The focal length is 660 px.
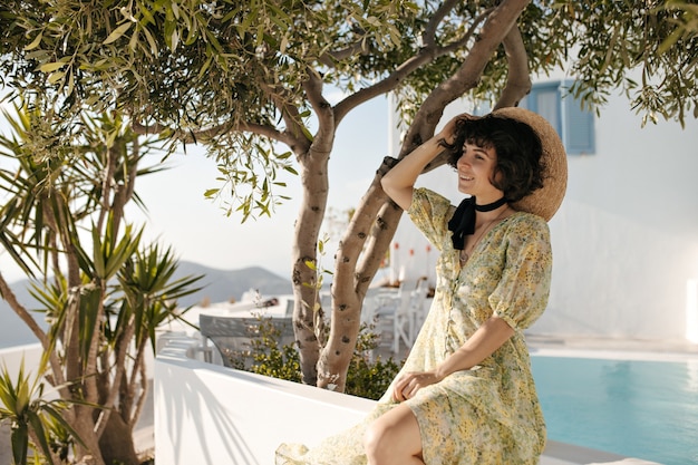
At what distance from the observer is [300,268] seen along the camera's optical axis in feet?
11.1

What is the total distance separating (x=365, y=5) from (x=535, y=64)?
2346mm

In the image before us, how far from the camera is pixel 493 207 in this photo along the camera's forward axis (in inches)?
84.1

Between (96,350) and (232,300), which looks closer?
(96,350)

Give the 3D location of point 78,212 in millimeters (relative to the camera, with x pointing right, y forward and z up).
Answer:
(-2016, 4891, 150)

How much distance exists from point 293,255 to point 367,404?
1.13 meters

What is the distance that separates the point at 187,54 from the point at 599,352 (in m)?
7.41

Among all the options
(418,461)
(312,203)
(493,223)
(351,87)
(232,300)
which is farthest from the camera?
(232,300)

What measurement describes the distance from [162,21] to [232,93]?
0.43 m

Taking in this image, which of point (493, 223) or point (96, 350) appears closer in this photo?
point (493, 223)

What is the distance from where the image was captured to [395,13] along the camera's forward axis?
2.02m

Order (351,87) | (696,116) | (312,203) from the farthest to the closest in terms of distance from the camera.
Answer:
(351,87), (312,203), (696,116)

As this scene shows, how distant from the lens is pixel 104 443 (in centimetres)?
498

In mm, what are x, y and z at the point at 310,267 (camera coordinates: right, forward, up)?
(-184, 3131, -165)

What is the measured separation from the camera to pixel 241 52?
88.0 inches

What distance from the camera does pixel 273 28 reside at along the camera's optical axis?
217 cm

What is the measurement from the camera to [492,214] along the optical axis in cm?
214

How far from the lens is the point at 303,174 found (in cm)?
329

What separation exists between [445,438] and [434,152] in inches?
40.7

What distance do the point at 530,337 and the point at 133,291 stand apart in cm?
650

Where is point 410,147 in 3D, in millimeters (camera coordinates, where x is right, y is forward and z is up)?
(285, 3018, 390)

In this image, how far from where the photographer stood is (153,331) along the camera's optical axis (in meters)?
4.61
